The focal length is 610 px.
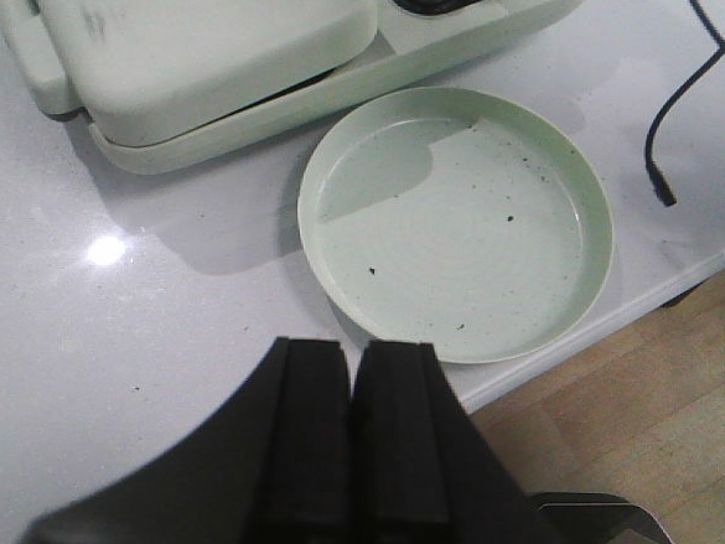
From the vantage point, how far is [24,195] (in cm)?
36.6

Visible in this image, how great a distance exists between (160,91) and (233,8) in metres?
0.06

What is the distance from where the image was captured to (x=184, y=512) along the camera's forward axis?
0.220 ft

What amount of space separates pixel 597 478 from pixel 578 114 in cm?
80.3

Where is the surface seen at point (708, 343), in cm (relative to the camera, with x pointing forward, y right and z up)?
(114.8, 64.0, -13.2)

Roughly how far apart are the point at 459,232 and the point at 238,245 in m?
0.13

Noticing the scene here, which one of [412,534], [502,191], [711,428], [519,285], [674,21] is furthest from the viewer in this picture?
[711,428]

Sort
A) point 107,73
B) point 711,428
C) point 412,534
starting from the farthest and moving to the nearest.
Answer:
point 711,428 → point 107,73 → point 412,534

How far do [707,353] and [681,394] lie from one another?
102 millimetres

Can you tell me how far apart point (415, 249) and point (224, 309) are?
0.381 feet

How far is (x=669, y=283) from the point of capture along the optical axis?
0.37 meters

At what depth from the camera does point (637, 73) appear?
0.44 m

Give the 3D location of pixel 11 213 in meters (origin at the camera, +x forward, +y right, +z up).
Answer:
(0.360, -0.208, 0.035)

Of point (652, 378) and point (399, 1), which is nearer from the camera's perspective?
point (399, 1)

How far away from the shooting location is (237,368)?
13.03 inches

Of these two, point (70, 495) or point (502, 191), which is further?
point (502, 191)

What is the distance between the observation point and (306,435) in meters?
0.09

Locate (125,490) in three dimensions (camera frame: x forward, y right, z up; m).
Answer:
(0.070, -0.027, -0.025)

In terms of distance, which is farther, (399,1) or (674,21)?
(674,21)

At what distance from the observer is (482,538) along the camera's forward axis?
0.07m

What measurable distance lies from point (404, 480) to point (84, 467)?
0.28m

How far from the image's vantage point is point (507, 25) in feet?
1.24

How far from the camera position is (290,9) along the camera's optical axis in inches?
12.22
